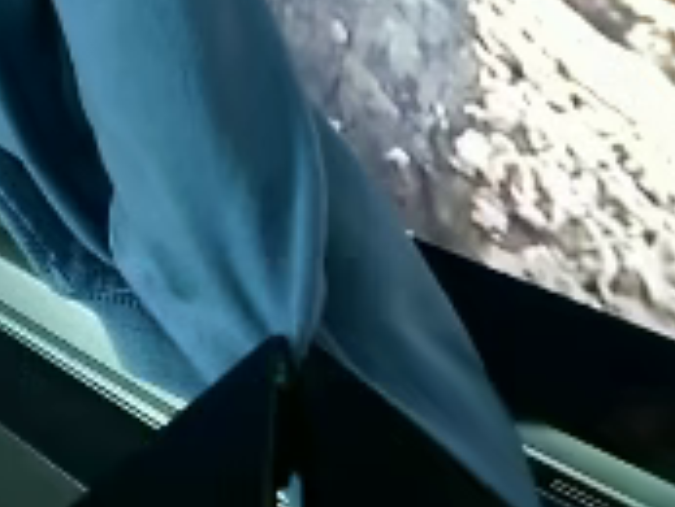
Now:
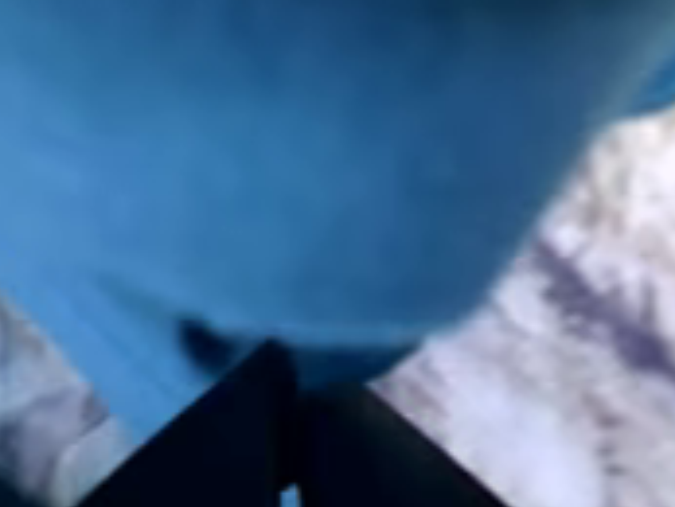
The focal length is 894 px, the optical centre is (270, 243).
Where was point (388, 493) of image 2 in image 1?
on the gripper
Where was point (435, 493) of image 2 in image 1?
on the gripper
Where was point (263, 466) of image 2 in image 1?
on the gripper
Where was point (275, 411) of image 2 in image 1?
on the gripper
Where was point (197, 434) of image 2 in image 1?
on the gripper
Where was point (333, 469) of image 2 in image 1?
on the gripper
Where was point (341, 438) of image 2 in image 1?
on the gripper
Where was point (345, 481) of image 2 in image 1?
on the gripper
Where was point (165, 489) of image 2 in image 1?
on the gripper
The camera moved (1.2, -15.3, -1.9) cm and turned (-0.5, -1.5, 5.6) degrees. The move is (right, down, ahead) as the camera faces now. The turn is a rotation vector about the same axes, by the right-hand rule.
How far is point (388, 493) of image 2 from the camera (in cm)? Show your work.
Same point in image 1: it moves with the camera, so can't triangulate
Depth by eye ≈ 13.0 cm
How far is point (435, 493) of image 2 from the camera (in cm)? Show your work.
Same point in image 1: it moves with the camera, so can't triangulate
Depth by eye ≈ 13.0 cm
